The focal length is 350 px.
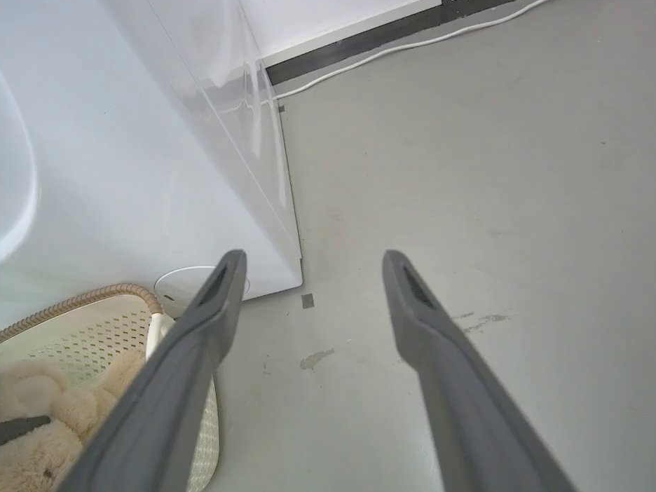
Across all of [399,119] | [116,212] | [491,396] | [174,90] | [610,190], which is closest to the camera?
[491,396]

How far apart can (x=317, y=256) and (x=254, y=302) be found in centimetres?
11.4

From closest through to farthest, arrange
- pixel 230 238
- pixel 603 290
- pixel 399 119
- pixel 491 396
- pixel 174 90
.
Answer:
1. pixel 491 396
2. pixel 174 90
3. pixel 230 238
4. pixel 603 290
5. pixel 399 119

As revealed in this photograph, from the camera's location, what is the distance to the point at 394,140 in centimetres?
59.4

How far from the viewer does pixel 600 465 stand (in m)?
0.324

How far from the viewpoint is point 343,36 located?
69.9 centimetres

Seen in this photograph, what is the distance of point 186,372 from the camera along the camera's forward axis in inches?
2.62

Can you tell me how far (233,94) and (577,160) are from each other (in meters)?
0.472

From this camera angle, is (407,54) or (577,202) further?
(407,54)

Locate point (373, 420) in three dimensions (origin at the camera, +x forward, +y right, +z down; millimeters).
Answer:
(386, 49, 193)

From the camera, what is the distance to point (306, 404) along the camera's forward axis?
41.1 centimetres

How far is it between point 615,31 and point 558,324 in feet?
1.838

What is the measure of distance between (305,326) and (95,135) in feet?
1.077

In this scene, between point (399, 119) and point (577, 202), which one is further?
point (399, 119)

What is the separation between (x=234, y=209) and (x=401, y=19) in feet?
2.044

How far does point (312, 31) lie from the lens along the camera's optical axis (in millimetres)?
689

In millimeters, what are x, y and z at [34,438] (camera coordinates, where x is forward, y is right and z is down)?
(286, -267, 176)

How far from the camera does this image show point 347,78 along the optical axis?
71.0 centimetres

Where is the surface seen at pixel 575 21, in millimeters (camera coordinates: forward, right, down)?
(635, 455, -413)

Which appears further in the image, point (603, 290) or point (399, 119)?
point (399, 119)

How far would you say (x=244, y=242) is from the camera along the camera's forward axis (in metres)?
0.351

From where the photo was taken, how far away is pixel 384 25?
0.699 meters

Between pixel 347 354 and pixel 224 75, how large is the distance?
0.351m
